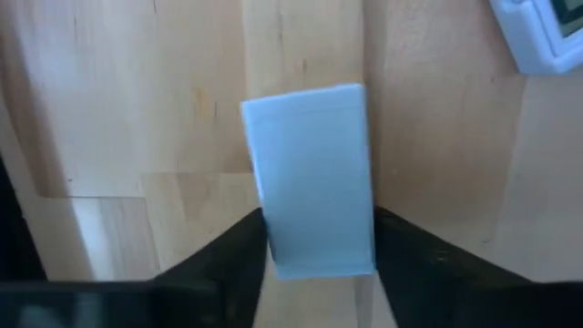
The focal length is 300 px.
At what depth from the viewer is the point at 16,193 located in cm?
11.1

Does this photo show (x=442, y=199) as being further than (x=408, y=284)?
Yes

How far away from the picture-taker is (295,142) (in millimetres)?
86

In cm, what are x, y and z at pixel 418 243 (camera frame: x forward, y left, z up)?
(7.5, -3.2, -2.0)

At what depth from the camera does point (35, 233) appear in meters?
0.118

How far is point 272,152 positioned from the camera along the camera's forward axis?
0.087 meters

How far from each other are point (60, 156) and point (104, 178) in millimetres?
17

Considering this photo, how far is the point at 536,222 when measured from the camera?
101 mm

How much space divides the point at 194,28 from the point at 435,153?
0.276ft

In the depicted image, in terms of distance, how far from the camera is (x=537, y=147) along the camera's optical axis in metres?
0.092

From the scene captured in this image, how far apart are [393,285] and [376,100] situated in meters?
0.056

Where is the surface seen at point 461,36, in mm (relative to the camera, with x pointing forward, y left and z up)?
(83, -47, 37)

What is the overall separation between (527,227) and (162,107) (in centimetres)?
13.1

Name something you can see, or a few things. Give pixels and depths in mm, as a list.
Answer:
- small pale blue rectangular block [312,178]: 89 mm

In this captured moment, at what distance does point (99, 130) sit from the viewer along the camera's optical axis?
0.100 m

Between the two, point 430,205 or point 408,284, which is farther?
point 430,205

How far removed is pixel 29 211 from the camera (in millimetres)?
114
